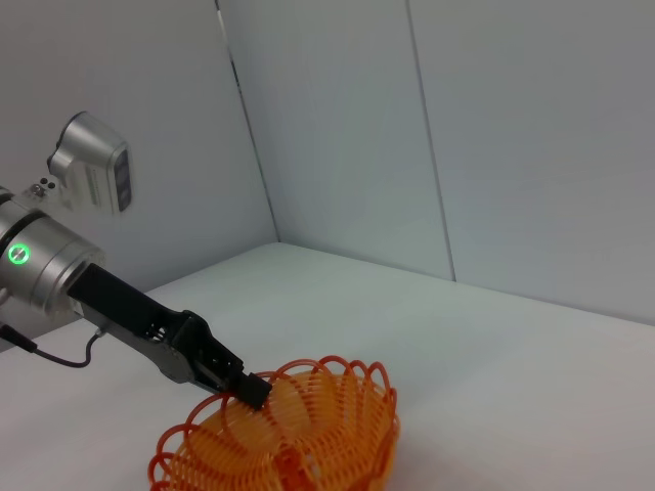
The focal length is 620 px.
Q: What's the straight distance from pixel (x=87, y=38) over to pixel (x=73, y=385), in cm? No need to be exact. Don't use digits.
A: Forty-one centimetres.
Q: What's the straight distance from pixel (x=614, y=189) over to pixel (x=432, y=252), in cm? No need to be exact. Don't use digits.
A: Twenty-two centimetres.
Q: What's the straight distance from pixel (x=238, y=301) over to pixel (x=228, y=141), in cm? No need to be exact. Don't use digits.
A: Twenty-six centimetres.
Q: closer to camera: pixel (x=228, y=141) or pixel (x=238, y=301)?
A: Pixel (x=238, y=301).
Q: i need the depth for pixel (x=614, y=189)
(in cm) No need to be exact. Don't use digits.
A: Forty-five centimetres.
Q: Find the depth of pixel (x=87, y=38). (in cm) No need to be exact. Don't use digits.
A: Seventy-five centimetres.
